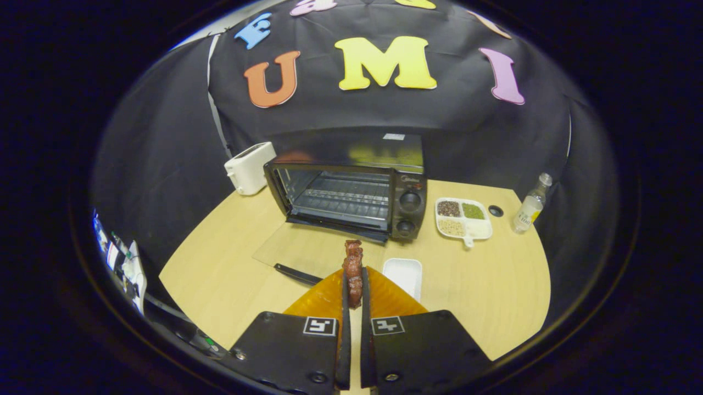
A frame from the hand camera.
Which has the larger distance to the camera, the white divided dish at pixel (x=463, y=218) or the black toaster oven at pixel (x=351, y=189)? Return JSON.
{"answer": "black toaster oven"}
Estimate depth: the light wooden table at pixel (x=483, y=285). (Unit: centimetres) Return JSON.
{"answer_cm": 24.9}
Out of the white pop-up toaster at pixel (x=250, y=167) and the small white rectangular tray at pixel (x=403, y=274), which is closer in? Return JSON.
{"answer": "small white rectangular tray"}
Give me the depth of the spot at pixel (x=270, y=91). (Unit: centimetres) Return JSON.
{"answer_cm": 56.6}
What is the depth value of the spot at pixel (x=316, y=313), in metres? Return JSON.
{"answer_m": 0.075}
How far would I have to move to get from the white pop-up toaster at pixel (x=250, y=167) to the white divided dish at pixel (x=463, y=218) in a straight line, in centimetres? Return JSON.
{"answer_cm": 72.6}
